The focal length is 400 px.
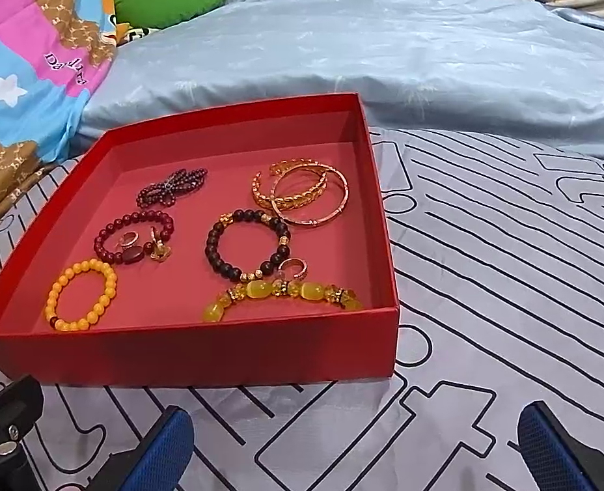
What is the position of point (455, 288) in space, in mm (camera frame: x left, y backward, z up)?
(-85, -214, -23)

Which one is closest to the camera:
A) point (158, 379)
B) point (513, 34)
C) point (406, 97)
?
point (158, 379)

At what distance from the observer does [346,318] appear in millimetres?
147

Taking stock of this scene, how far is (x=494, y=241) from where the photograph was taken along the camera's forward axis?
0.781 ft

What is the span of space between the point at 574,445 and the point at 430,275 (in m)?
0.159

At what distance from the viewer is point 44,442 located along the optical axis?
0.563 ft

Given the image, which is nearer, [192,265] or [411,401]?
[411,401]

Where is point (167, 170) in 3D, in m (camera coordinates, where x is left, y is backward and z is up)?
(0.125, -0.358, 0.071)

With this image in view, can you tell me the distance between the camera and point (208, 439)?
16.7cm

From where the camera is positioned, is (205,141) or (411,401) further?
(205,141)

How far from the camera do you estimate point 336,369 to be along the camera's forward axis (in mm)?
172

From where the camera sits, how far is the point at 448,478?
0.138 meters

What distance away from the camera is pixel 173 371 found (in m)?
0.177

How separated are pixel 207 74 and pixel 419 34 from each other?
326 mm

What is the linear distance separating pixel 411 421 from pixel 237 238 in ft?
0.538

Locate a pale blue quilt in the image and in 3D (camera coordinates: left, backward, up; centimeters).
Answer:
(452, 62), at (-17.5, -43.6, 23.1)

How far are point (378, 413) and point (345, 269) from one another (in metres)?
0.091

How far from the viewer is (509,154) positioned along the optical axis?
320 mm
